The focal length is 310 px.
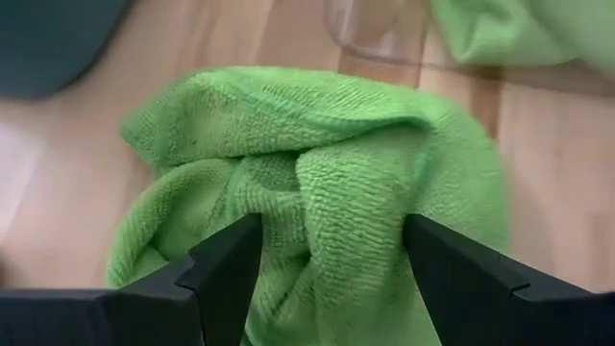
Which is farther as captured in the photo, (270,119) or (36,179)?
(36,179)

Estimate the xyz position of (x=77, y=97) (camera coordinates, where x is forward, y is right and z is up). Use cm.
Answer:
(16.3, -12.3, 4.1)

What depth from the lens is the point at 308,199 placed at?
0.106 m

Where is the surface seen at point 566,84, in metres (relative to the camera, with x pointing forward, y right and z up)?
(0.168, 0.141, 0.050)

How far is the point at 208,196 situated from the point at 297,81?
58 mm

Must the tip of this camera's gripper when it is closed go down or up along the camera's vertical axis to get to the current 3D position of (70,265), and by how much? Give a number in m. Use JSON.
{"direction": "down", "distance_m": 0.024}

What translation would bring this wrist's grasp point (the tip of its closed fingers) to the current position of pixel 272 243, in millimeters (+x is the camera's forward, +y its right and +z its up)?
(4, -24, -6)

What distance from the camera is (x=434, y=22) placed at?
0.172 m

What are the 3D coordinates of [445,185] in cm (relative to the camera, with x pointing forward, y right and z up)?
(11.9, 5.2, -0.4)

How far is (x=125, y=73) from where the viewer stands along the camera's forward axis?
0.546ft

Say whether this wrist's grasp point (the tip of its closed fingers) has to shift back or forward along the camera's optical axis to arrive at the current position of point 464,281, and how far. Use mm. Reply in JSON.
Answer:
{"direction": "back", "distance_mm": 37}

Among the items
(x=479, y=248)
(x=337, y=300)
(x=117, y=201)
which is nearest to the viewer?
(x=479, y=248)

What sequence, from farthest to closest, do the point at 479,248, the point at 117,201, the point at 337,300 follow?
the point at 117,201 > the point at 337,300 > the point at 479,248

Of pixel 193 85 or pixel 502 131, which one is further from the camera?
pixel 502 131

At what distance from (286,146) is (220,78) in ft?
0.124

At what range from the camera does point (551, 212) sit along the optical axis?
0.505 feet

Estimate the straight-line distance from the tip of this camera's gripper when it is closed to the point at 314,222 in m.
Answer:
0.010

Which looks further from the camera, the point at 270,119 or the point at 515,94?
the point at 515,94

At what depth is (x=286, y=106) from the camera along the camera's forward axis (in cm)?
11.4

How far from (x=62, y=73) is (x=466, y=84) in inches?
8.15

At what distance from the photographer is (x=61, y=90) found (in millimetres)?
163

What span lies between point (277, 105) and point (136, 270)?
0.274ft

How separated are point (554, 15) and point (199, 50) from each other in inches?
6.69

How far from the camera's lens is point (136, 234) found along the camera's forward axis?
0.119 meters

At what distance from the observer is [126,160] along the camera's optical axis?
156 millimetres

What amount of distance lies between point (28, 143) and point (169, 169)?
86mm

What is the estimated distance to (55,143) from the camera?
0.517 ft
